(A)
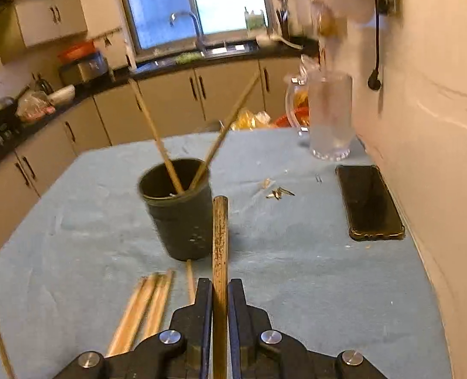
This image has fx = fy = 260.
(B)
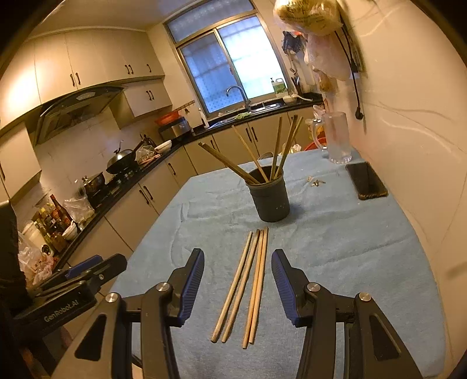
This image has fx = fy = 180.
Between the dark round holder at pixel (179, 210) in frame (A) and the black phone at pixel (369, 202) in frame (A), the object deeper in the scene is the black phone.
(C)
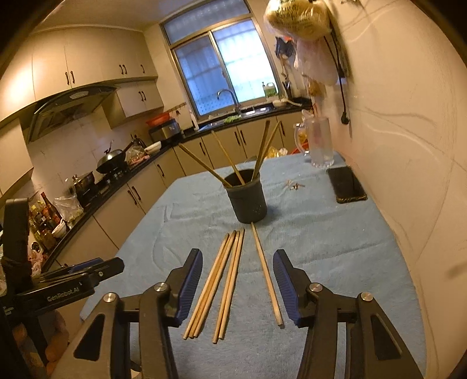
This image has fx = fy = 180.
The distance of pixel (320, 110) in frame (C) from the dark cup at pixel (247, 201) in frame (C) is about 108.8 centimetres.
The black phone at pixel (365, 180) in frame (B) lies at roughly 35.3 centimetres from the camera.
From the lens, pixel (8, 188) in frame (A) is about 84.7 centimetres away.
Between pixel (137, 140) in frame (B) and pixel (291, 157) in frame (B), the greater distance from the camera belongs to pixel (137, 140) in frame (B).
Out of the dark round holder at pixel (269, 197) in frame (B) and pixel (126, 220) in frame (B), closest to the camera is the dark round holder at pixel (269, 197) in frame (B).
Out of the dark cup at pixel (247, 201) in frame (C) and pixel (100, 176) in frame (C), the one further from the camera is pixel (100, 176) in frame (C).
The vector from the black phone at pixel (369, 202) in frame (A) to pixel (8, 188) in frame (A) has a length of 128.8 centimetres.
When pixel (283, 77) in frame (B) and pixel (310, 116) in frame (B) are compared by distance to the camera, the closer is pixel (310, 116) in frame (B).
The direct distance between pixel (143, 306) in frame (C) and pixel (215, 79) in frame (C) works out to 236.4 centimetres.
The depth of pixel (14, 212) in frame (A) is 87.2 centimetres.
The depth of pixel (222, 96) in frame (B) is 192.6 centimetres.
